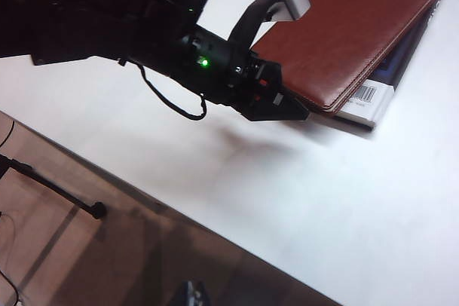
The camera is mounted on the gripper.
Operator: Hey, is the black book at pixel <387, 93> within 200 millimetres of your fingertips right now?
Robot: No
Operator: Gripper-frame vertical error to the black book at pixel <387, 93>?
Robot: 75 millimetres down
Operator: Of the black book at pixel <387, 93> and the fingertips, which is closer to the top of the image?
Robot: The black book at pixel <387, 93>
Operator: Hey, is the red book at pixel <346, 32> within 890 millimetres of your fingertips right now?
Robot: Yes
